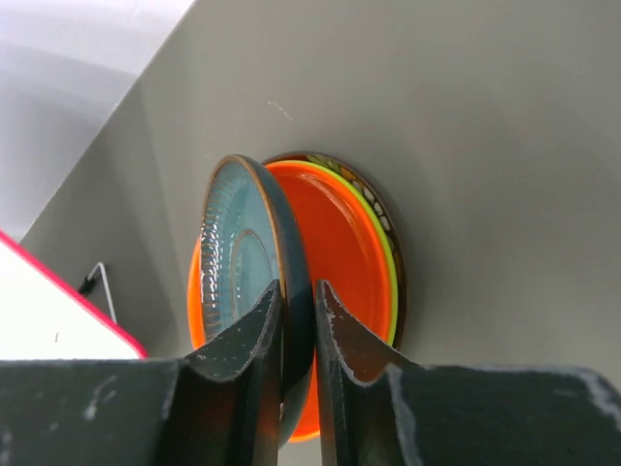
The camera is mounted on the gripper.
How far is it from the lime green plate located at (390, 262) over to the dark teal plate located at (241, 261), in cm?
about 8.9 cm
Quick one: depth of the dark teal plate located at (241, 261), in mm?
about 220 mm
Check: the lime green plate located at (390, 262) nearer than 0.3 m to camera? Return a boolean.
true
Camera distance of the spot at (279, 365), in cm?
about 10.2 cm
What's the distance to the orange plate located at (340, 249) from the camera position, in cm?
about 19.5 cm
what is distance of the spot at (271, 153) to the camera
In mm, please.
about 263 mm
